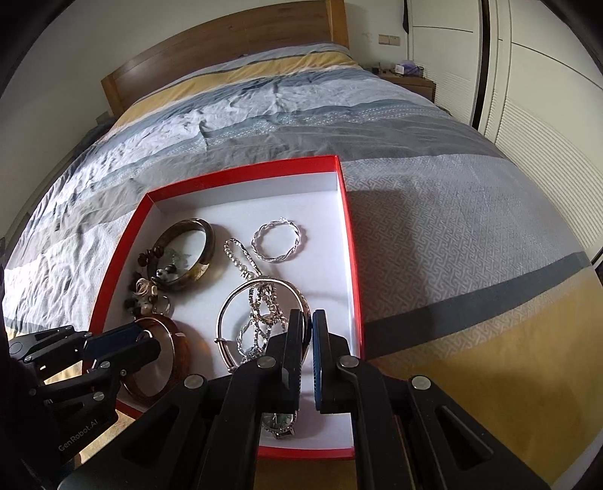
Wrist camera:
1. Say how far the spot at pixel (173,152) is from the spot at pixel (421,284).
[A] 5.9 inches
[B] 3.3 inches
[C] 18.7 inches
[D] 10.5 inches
[C]
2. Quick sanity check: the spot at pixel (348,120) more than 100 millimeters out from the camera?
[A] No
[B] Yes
[B]
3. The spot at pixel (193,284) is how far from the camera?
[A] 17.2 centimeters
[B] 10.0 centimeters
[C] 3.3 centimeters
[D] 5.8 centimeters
[A]
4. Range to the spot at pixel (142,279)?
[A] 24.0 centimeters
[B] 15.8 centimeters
[B]
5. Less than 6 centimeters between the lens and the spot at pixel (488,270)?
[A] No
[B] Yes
[A]
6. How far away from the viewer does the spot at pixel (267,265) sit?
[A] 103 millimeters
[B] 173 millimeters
[B]
